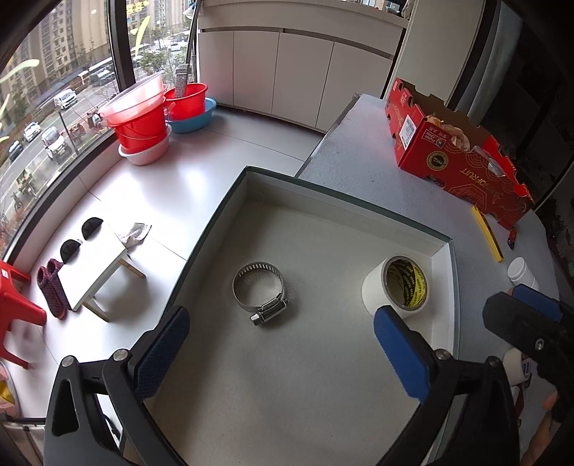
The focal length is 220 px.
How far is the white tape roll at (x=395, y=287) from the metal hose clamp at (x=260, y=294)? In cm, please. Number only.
11.0
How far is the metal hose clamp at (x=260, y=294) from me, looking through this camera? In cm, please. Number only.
15.2
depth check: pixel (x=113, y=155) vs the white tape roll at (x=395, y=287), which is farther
pixel (x=113, y=155)
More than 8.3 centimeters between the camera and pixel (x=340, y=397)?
Yep.
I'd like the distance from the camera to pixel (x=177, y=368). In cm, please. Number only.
12.0
